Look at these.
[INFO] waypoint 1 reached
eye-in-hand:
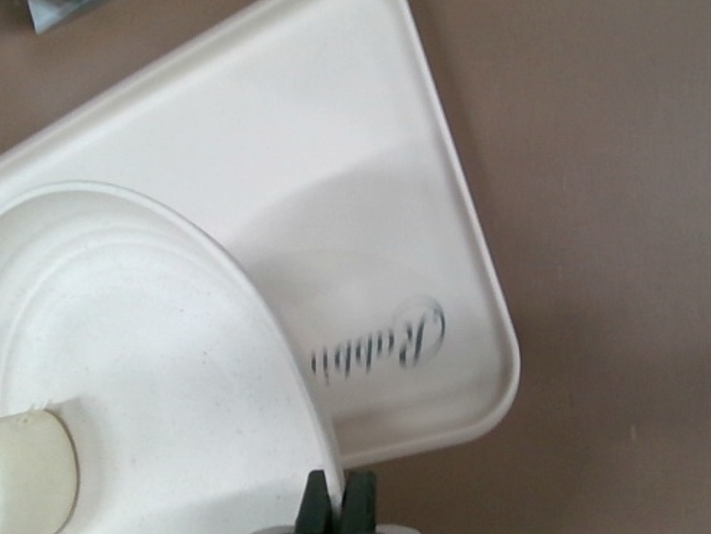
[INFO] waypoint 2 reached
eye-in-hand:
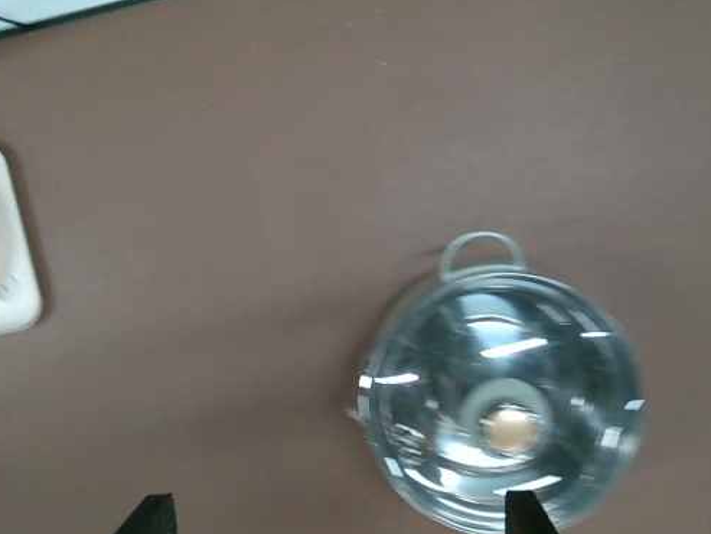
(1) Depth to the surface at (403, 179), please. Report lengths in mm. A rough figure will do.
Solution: 610 mm.
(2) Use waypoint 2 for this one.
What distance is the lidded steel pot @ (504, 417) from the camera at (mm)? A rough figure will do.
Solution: 437 mm.
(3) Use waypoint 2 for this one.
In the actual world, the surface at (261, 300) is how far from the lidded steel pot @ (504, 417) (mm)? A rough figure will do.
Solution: 311 mm.
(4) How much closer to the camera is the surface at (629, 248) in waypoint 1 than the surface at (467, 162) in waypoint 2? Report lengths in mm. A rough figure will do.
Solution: 382 mm.
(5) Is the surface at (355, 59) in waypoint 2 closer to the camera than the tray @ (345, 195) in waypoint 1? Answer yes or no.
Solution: No.
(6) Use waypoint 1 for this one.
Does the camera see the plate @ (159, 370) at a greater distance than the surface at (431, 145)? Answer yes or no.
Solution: No.
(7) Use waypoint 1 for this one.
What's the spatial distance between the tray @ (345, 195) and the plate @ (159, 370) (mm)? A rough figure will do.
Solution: 115 mm.
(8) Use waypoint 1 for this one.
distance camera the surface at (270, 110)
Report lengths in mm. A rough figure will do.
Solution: 279 mm.
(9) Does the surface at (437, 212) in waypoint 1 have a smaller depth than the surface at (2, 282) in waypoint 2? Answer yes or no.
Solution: Yes.
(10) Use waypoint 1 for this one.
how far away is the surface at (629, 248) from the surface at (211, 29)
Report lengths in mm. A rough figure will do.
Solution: 228 mm.
